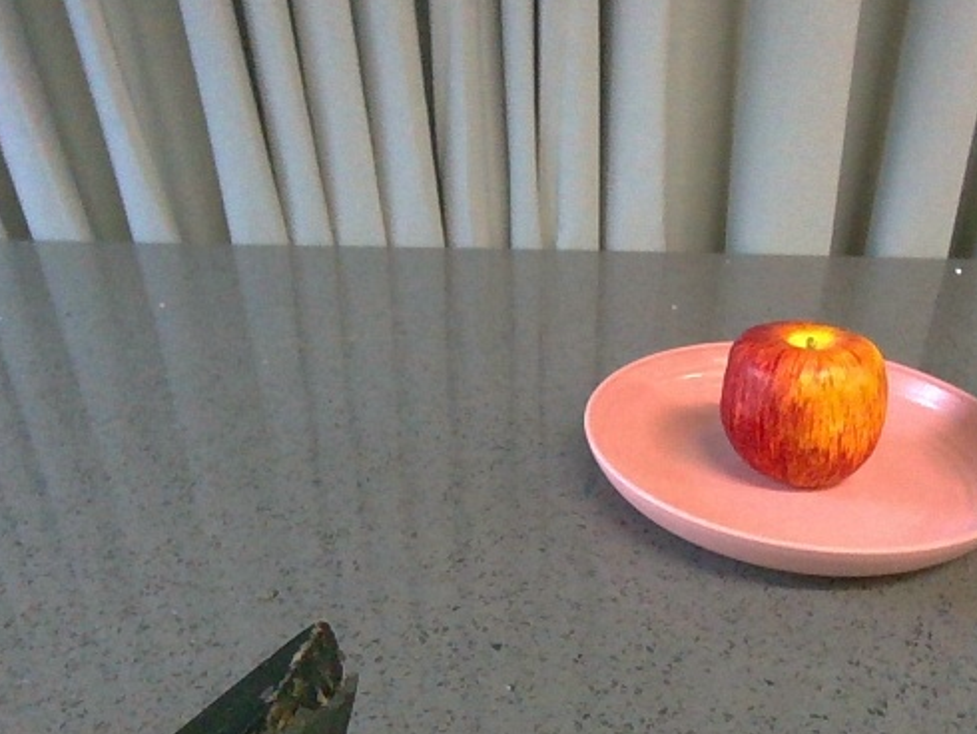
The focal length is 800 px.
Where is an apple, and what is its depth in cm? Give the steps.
Position in the image: (804, 383)
Endpoints: (720, 404), (886, 404)
Size in the image = 886 - 720 = 166 px
Physical size: about 6.8 cm
Distance = focal length * physical size / size in the image = 800 * 6.8 / 166 = 32.8 cm
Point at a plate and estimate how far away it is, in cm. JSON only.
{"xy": [946, 479], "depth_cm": 35.7}
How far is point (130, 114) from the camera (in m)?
0.659
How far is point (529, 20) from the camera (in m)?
0.616
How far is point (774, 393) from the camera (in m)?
0.321
